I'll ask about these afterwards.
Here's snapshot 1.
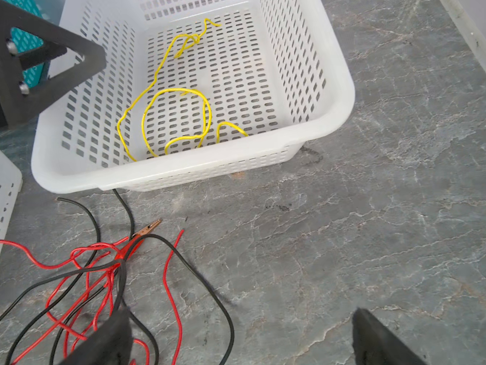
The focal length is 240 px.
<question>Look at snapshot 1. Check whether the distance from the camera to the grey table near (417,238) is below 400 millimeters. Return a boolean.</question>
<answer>true</answer>
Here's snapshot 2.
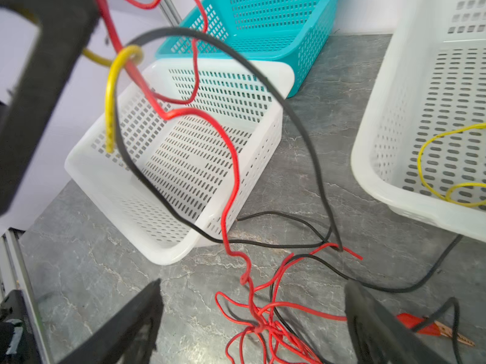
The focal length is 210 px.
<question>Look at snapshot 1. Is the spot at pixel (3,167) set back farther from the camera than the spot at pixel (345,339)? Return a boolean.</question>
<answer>true</answer>
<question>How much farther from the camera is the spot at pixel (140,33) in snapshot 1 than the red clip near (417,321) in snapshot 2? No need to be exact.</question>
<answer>208 millimeters</answer>
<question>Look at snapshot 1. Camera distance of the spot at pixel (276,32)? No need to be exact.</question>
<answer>roughly 313 millimeters</answer>
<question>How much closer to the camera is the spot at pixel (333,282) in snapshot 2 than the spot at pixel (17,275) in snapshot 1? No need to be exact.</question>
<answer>53 millimeters</answer>
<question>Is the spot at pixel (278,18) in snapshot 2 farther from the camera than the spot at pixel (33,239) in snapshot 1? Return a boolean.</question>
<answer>true</answer>
